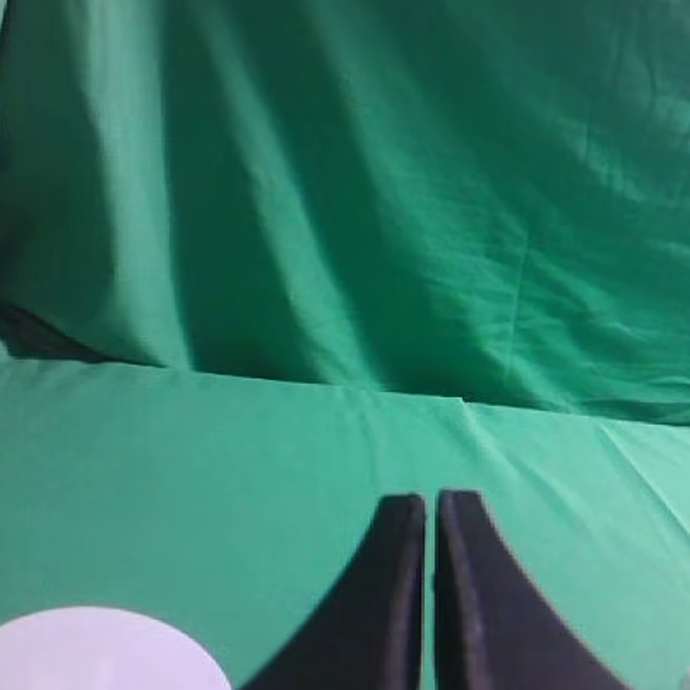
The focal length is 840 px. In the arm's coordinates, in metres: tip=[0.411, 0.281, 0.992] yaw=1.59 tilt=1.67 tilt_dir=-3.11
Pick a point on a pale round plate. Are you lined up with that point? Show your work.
Pale round plate: at (69, 689)
Spot straight below the gripper: below the picture
Error right in the picture ~ -0.114 m
Error up in the picture ~ 0.193 m
Picture right, in the arm's axes = (cos(yaw), sin(yaw)) = (cos(1.59), sin(1.59)) = (-0.019, 1.000)
Picture up, in the arm's axes = (-sin(yaw), cos(yaw)) = (-1.000, -0.019)
Move = error right * picture right + error up * picture up = -0.114 * (-0.019, 1.000) + 0.193 * (-1.000, -0.019) = (-0.191, -0.118) m
New position = tip + move = (0.411, 0.281) + (-0.191, -0.118) = (0.220, 0.163) m
Length of the move = sqrt((-0.191)**2 + (-0.118)**2) = 0.225 m
Lined up (within 0.02 m)? 0.225 >= 0.02, so no
